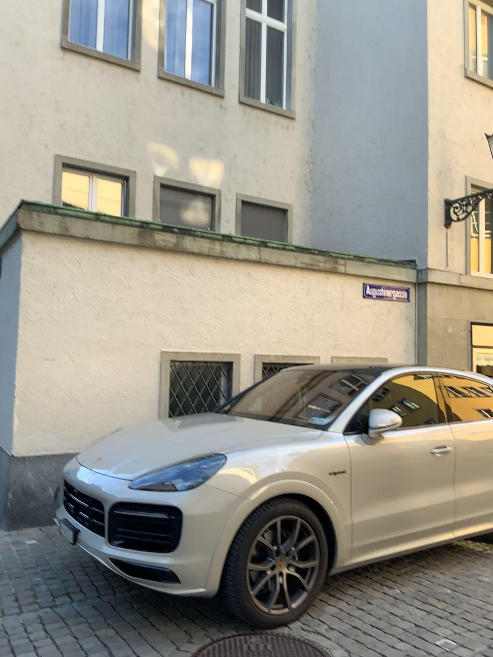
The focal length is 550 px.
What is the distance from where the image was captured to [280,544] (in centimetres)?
338

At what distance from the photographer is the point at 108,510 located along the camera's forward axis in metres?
3.26

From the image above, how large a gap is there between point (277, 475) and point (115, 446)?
4.09 feet

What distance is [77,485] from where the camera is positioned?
11.8 feet

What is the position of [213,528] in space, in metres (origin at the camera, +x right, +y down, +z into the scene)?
(-0.18, 1.17, 3.08)

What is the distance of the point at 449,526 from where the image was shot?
4.18 meters

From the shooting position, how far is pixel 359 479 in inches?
147

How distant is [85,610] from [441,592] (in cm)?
239

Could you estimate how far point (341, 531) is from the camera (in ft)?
11.9

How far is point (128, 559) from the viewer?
3.12 m

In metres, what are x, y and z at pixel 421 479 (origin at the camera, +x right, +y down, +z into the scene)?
(1.30, 1.18, 4.05)

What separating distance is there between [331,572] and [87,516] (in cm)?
163

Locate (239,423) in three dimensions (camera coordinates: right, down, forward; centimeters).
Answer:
(-5, 74, 398)

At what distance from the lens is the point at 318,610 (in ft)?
11.4

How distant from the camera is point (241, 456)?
3408 mm
